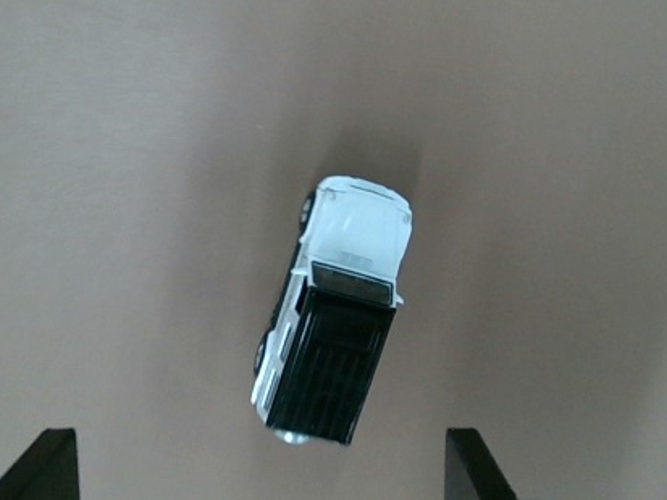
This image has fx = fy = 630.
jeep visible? Yep.
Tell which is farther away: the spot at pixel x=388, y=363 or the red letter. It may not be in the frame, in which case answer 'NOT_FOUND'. NOT_FOUND
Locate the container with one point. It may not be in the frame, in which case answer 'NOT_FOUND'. NOT_FOUND
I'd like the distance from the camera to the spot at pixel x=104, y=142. 29.8 cm.
